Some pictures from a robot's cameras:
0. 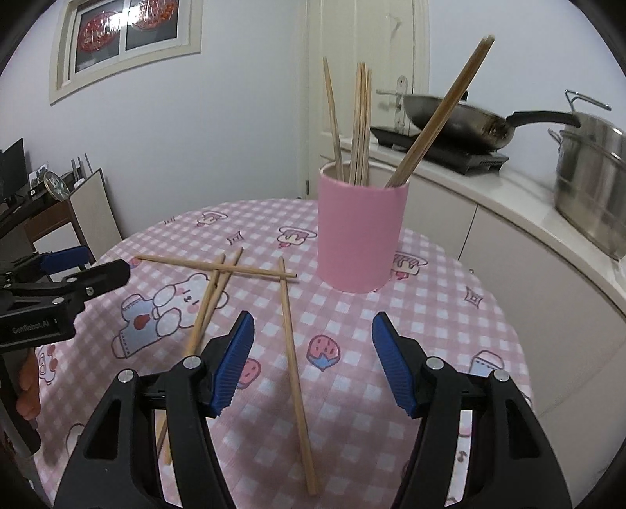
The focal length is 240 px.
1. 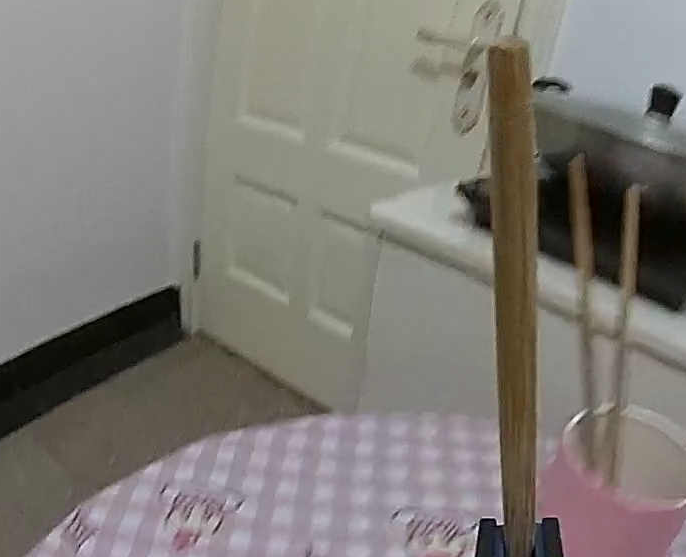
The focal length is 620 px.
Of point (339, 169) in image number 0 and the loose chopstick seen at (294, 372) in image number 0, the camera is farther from point (339, 169) in image number 0.
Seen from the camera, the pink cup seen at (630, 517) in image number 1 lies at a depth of 25 centimeters.
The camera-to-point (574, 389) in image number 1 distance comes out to 55 centimeters.
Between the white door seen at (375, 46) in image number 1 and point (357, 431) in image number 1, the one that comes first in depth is point (357, 431) in image number 1.
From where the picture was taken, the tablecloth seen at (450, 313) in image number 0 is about 20 centimeters away.
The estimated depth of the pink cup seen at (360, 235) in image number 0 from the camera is 19 centimeters.
